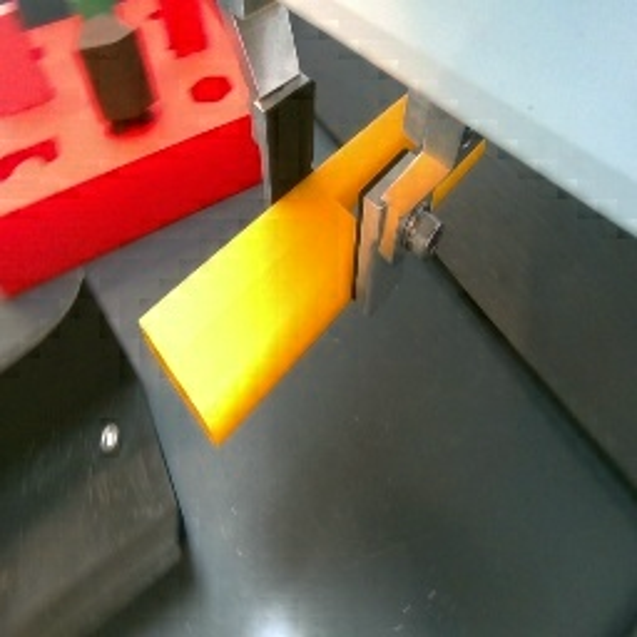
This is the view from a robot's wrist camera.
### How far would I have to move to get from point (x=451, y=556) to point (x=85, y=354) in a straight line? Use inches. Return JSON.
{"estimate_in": 8.2}

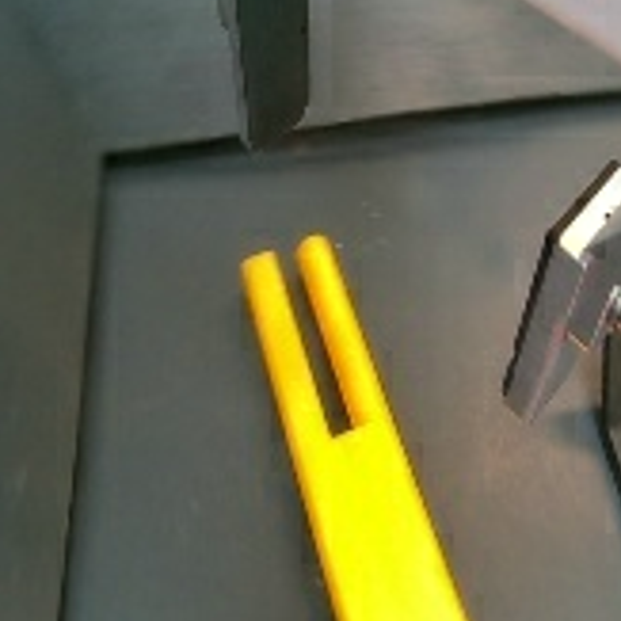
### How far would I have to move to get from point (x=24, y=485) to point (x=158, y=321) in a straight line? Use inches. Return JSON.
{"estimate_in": 3.0}

